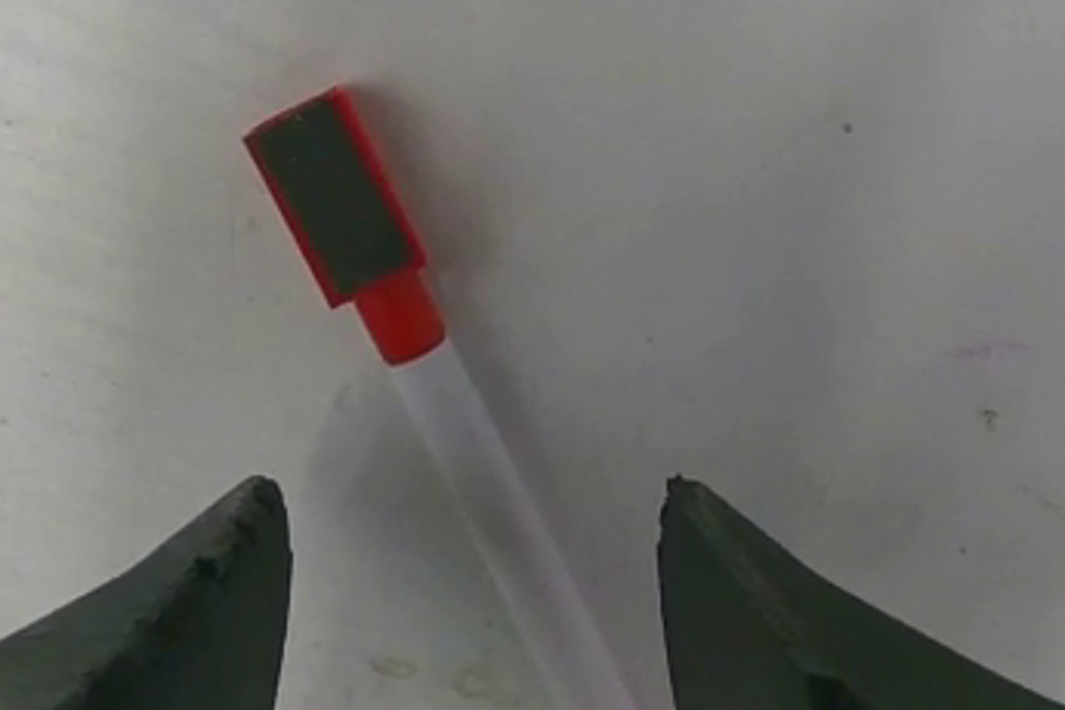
**How far back from the lens is the small red pen cap at [313, 152]?**
0.14 m

**What is the true length of the small red pen cap at [313, 152], not its size in pixels?**
0.03 m

